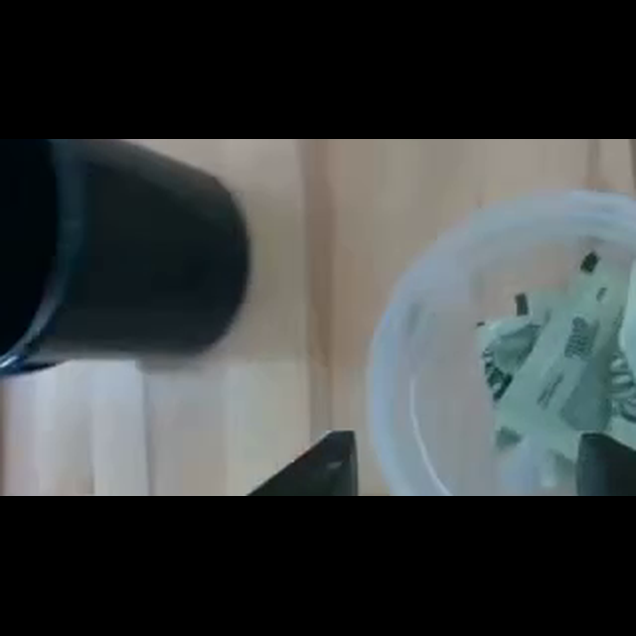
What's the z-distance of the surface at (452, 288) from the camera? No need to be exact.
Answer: ~185 mm
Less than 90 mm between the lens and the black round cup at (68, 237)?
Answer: No
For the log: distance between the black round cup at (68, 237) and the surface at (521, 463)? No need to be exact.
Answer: ~153 mm
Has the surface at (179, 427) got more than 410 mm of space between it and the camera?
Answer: No
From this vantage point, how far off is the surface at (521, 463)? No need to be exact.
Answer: ~181 mm
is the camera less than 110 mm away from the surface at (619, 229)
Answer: No
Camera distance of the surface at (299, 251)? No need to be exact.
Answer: ~271 mm
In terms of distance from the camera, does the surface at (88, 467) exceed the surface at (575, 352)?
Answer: Yes
